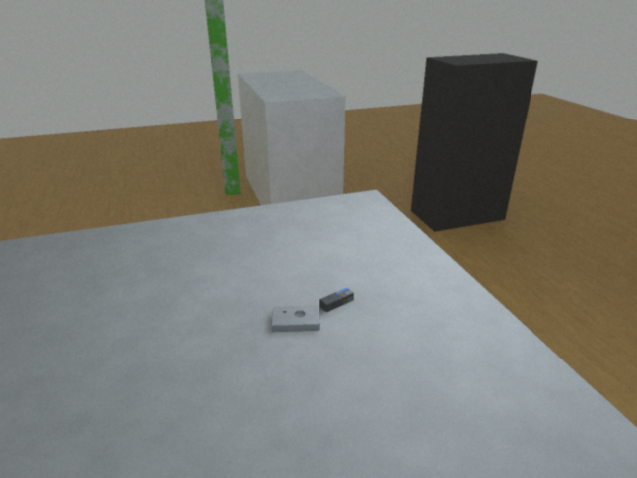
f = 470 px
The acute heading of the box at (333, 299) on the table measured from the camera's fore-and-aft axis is 55°.
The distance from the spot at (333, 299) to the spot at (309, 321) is 6 cm.
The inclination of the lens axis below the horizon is 29°.
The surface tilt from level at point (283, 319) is 1°.
